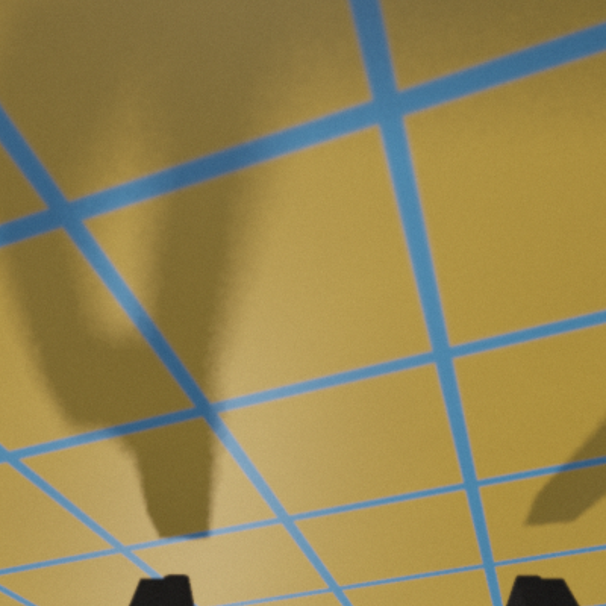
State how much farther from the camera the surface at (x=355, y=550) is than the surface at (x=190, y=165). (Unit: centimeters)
6.2
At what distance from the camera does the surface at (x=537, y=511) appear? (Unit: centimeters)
10.9
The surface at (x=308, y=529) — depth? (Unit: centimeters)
11.2
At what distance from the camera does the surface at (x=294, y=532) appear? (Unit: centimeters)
11.3
